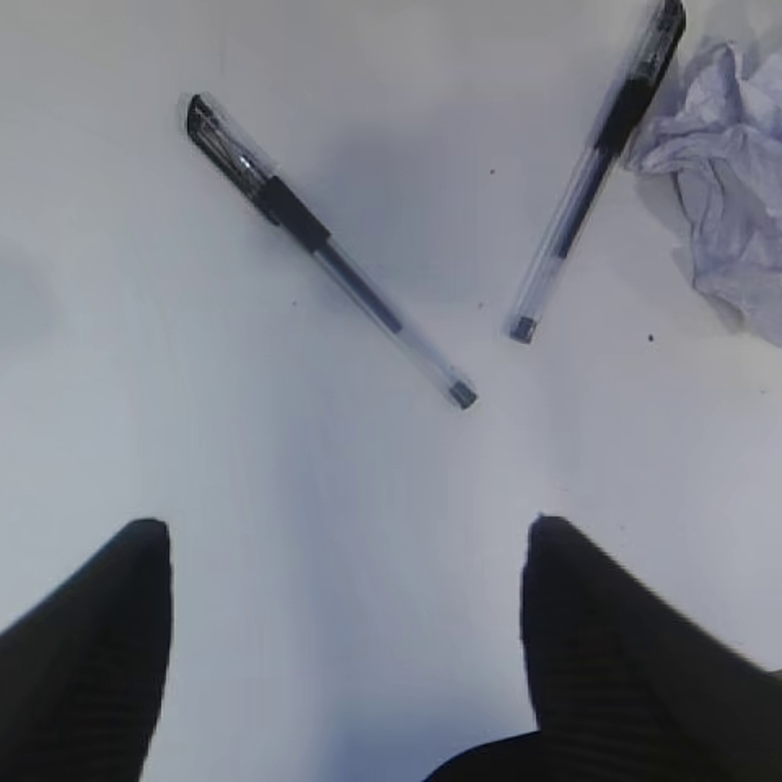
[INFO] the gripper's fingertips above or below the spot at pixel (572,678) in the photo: Above.
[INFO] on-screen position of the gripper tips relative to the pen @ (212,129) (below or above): Below.
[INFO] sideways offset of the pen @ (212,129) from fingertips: 5 cm left.
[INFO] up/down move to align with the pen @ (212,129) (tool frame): 5 cm up.
